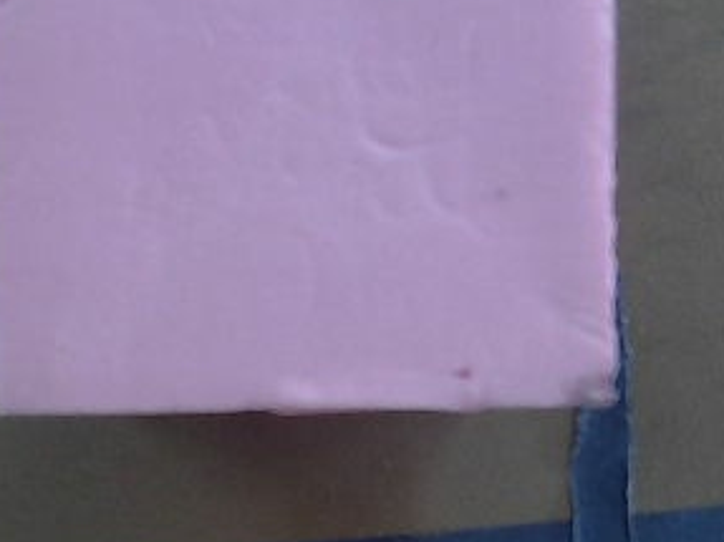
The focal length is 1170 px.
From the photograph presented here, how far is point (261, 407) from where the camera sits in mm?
115

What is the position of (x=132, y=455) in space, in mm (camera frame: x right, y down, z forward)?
(-34, 27, 171)

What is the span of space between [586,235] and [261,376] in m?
0.035

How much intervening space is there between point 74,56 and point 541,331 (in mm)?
53

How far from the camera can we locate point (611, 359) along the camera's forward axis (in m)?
0.119

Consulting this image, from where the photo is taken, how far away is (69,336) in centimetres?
11.3

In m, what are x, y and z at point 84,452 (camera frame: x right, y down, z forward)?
(-0.041, 0.027, 0.170)

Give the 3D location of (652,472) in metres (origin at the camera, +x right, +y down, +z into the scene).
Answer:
(0.044, 0.031, 0.179)

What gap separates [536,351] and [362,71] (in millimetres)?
33

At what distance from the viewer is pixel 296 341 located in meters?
0.115

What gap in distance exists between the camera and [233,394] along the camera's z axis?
115 mm

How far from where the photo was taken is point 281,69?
0.116m

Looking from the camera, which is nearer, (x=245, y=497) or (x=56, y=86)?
(x=56, y=86)

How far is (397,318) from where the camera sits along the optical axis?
4.59 inches

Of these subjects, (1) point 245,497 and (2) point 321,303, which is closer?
(2) point 321,303

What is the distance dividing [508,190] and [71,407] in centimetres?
4.8

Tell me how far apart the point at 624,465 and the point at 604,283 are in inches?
2.66

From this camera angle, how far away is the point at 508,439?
177 mm

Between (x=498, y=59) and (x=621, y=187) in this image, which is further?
(x=621, y=187)

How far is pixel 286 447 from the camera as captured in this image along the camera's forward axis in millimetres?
173
